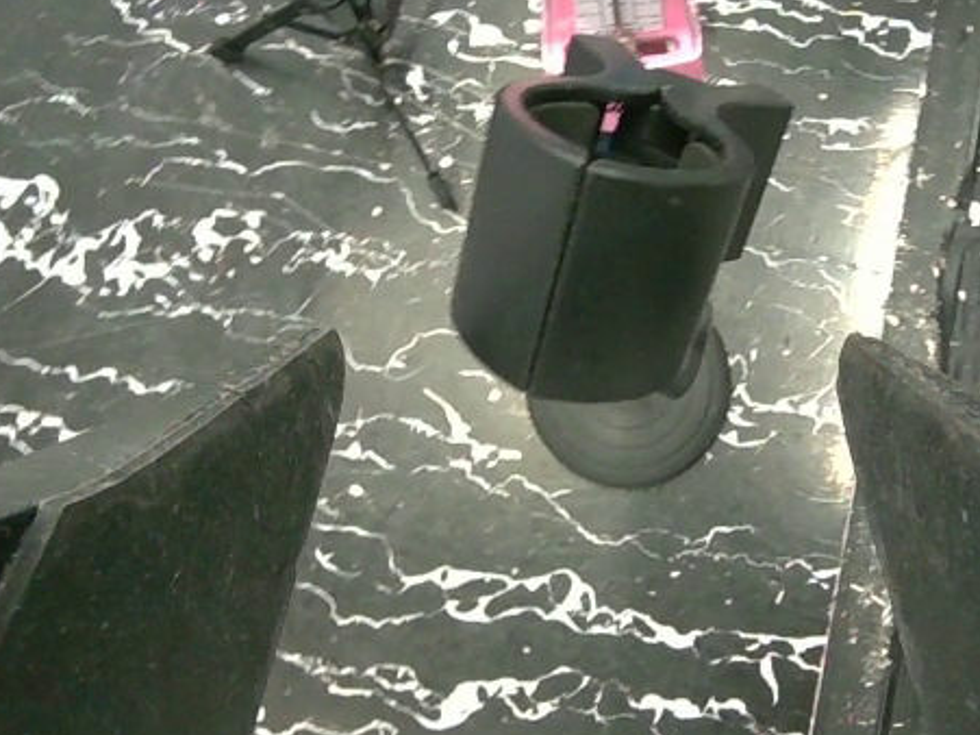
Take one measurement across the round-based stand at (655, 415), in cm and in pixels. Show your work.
True size ≈ 10.0 cm
Endpoints: (555, 455), (729, 386)
Size in pixels = √((729 - 555)² + (455 - 386)²) = 187 px
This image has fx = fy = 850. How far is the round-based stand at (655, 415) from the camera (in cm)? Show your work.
Distance from the camera = focal length × true size / size in pixels = 850 × 10.0 / 187 = 45.5 cm
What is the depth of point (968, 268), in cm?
46.4
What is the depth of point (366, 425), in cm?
46.7
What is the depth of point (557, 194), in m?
0.120
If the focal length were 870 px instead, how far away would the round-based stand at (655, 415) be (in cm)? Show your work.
Distance from the camera = focal length × true size / size in pixels = 870 × 10.0 / 187 = 46.5 cm
